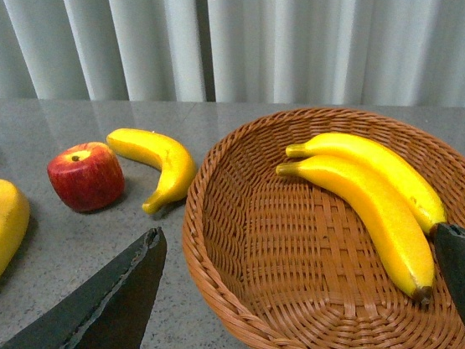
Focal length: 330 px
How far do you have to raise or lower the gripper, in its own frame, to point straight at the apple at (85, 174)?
108 millimetres down
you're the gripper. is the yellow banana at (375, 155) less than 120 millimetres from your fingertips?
No
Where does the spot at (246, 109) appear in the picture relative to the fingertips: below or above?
Above
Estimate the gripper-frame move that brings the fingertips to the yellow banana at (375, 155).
113 millimetres right; 108 millimetres down; 239 millimetres forward
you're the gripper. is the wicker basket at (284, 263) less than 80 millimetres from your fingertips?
No
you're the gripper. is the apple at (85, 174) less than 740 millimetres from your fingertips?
Yes
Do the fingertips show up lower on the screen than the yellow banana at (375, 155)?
Yes
